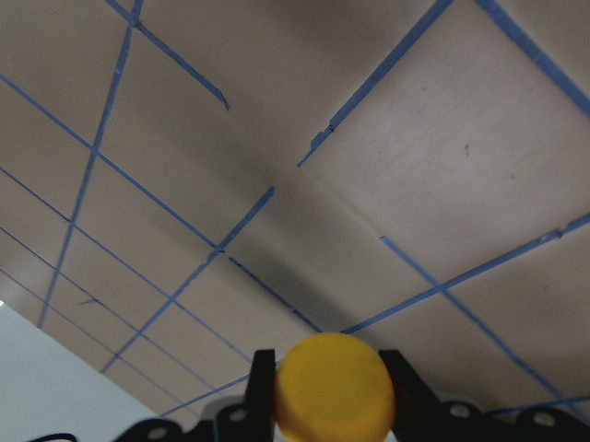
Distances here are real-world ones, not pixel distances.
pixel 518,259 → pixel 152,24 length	47.6 centimetres
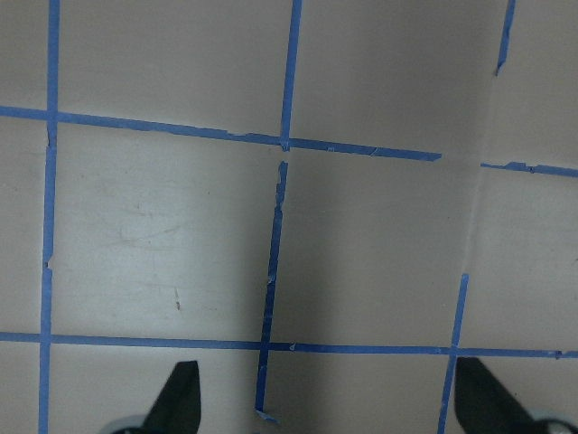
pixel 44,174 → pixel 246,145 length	21.1 centimetres
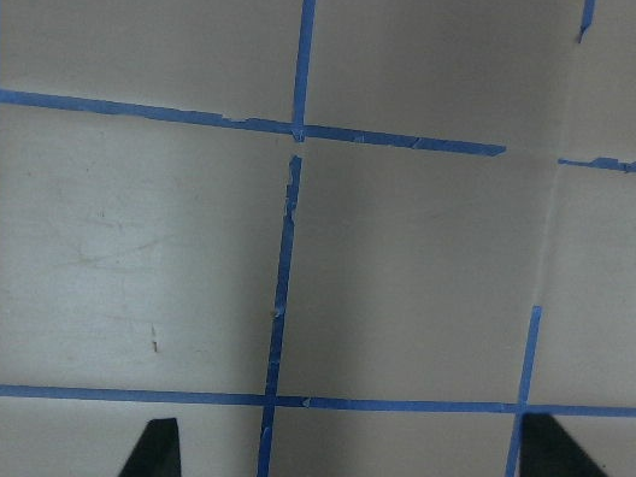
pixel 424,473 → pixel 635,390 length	22.7 centimetres
